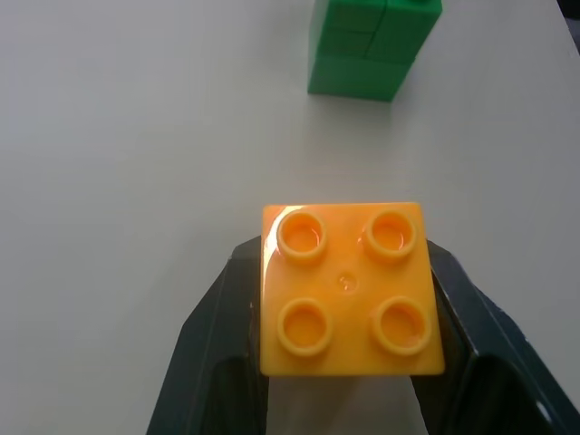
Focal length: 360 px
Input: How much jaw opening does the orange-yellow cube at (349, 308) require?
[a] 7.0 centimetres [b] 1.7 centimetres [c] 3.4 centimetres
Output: c
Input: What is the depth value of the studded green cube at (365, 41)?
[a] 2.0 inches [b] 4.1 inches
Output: b
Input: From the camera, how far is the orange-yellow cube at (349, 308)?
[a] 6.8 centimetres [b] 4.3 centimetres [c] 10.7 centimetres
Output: a
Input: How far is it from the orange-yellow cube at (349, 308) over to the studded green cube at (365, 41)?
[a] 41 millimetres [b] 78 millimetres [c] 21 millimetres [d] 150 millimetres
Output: b
